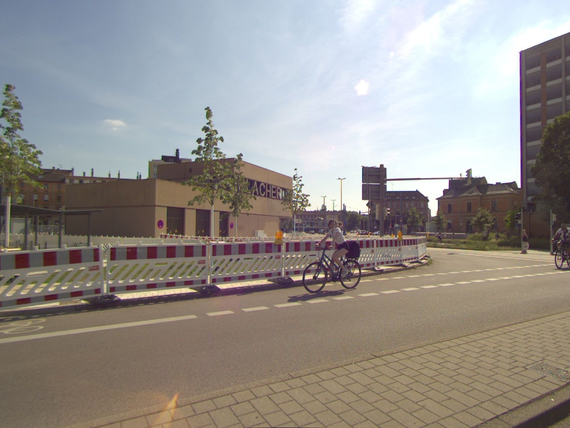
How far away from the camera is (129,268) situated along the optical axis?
15.1 m

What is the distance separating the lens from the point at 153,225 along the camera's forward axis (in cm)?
2279

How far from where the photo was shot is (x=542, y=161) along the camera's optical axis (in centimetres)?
4456

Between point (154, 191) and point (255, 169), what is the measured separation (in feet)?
44.2

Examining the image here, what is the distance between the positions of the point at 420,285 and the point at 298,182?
1821 centimetres

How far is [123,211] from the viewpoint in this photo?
942 inches

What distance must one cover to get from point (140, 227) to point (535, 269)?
2137cm

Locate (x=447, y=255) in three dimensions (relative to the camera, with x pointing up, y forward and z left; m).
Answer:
(-2.20, 19.10, -8.91)

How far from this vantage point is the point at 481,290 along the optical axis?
7949 millimetres

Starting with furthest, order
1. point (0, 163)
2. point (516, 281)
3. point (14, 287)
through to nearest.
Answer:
point (0, 163) → point (516, 281) → point (14, 287)

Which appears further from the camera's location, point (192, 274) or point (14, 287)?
point (192, 274)

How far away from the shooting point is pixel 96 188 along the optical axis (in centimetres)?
2516

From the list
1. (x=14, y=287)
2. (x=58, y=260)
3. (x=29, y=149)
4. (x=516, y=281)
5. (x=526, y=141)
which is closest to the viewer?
(x=58, y=260)

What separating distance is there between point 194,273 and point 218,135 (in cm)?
514

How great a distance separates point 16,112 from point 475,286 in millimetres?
14446

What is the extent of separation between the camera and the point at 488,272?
11.5 meters

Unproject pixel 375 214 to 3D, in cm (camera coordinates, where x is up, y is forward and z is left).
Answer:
(-2, 2590, -668)

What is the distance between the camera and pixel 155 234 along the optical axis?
22.8m

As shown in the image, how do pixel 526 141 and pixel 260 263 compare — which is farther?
pixel 526 141

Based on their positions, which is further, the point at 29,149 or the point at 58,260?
the point at 29,149

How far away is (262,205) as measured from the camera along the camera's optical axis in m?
36.2

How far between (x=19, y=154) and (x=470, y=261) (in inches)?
701

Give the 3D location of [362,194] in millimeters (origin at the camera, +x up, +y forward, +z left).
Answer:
(1386, 25955, -5721)
